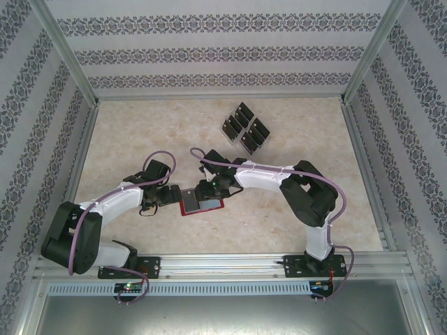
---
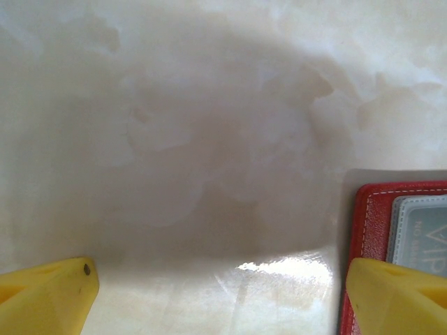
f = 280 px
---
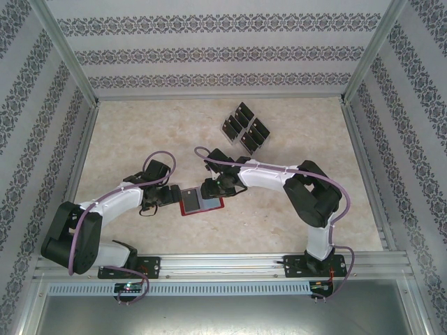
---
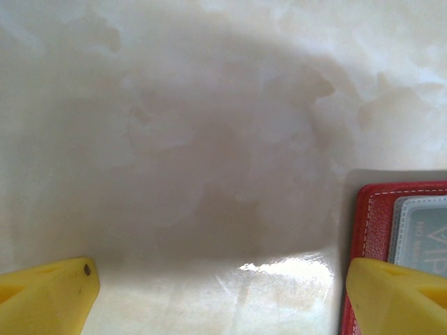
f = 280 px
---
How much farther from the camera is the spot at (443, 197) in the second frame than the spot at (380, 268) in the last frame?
22 millimeters
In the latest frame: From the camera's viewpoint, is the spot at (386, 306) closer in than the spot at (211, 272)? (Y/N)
Y
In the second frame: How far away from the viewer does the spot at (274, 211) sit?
98 millimeters
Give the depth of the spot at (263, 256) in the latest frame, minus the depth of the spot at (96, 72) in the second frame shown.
21 millimeters
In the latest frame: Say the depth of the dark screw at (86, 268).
89 millimeters
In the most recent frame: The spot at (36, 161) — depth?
82 millimeters
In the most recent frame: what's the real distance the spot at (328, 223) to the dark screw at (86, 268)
86 millimeters
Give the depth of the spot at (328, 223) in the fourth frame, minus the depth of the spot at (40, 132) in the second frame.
21 millimeters
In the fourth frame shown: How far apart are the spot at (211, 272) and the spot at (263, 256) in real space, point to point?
20 millimeters
